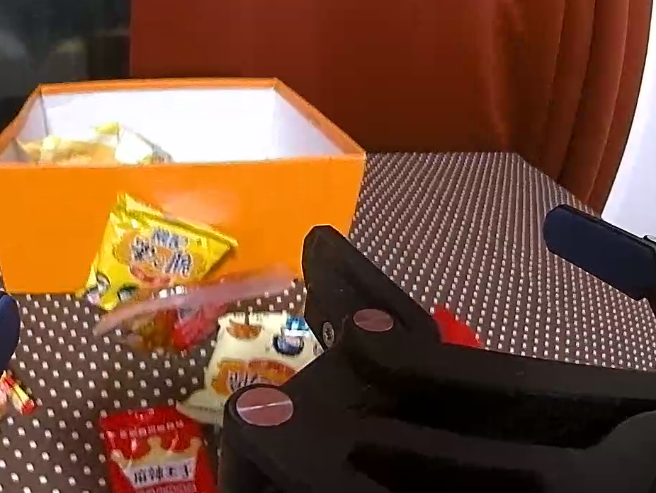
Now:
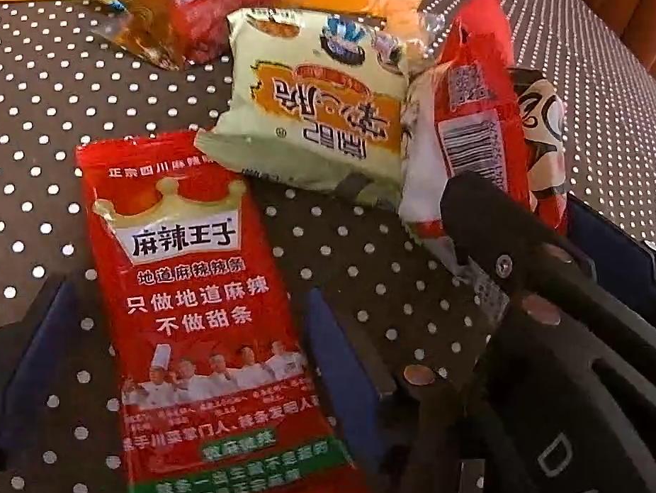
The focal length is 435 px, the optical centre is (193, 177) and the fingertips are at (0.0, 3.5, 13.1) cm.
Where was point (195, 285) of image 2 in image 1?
out of view
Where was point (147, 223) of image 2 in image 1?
[142, 465]
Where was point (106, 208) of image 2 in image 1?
[119, 456]
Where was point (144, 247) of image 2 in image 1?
[139, 478]
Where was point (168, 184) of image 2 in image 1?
[154, 441]
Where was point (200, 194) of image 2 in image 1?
[173, 446]
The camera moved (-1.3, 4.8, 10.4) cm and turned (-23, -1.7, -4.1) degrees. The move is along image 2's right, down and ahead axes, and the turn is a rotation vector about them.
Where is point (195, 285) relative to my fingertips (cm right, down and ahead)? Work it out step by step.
Same point in image 1: out of view, so can't triangulate
Depth ≈ 10.8 cm
Right of the camera = (x - centre x) * depth / focal length = (195 - 193) * 10.8 / 435 = 0.0 cm
Down from the camera = (y - centre y) * depth / focal length = (285 - 177) * 10.8 / 435 = 2.7 cm
From the fingertips = (right, down, depth) - fingertips = (0.0, 2.7, 10.8) - (0.0, 3.5, 13.1) = (0.0, -0.8, -2.3) cm
Between the fingers? maybe
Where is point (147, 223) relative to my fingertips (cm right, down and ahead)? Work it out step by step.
Same point in image 1: (142, 465)
Lens distortion: too large to triangulate
Depth ≈ 11.8 cm
Right of the camera = (x - centre x) * depth / focal length = (147 - 193) * 11.8 / 435 = -1.2 cm
Down from the camera = (y - centre y) * depth / focal length = (223 - 177) * 11.8 / 435 = 1.2 cm
From the fingertips = (right, down, depth) - fingertips = (-1.2, 1.2, 11.8) - (0.0, 3.5, 13.1) = (-1.2, -2.3, -1.3) cm
Between the fingers? no
